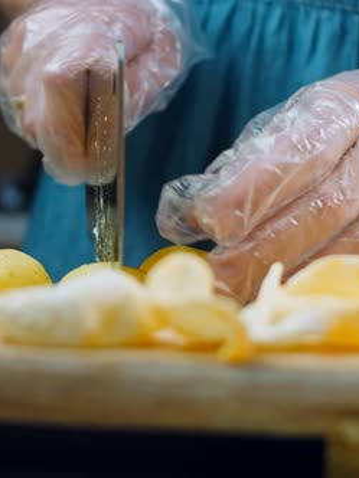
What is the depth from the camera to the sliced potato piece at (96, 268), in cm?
98.6
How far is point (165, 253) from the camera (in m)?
1.014
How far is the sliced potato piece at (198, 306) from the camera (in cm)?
79.9
